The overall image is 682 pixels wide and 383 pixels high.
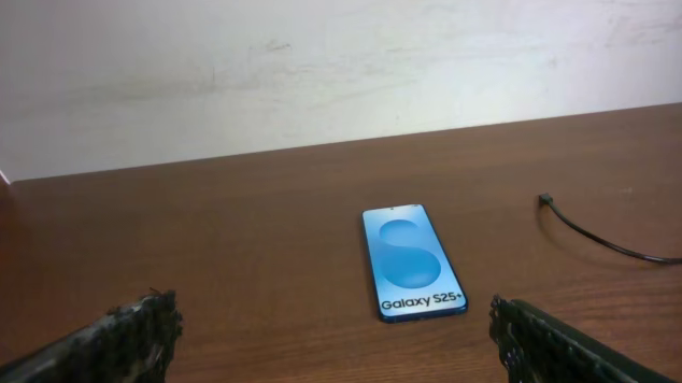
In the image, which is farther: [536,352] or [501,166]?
[501,166]

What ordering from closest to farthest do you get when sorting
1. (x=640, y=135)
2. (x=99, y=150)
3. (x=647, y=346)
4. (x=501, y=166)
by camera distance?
(x=647, y=346) → (x=501, y=166) → (x=640, y=135) → (x=99, y=150)

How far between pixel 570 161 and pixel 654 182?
9.3 cm

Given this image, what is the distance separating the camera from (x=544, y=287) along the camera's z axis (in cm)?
30.2

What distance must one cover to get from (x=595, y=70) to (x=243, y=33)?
1.923 feet

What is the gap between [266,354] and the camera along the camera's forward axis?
0.277m

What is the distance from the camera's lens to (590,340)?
0.068 metres

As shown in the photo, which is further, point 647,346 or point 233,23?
point 233,23

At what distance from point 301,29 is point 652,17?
0.557 m

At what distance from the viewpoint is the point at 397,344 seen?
27.2 cm

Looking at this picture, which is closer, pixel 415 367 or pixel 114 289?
pixel 415 367

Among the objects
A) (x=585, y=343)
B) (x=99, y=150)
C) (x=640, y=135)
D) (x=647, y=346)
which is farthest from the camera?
(x=99, y=150)

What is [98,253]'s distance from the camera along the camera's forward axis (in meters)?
0.418

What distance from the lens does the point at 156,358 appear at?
0.282ft

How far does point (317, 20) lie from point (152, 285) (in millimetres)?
426

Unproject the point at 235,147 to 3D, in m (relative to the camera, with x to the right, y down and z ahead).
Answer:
(-0.189, -0.078, 0.624)

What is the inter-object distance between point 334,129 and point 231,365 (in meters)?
0.429

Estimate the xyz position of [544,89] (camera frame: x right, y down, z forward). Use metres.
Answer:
(0.354, -0.177, 0.600)

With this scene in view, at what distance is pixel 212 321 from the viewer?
0.312 m

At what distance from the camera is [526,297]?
296 mm

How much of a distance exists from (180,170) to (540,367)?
61.3 cm

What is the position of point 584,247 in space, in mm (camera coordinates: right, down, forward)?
(239, 55, 337)

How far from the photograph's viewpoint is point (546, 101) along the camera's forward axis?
24.03 inches
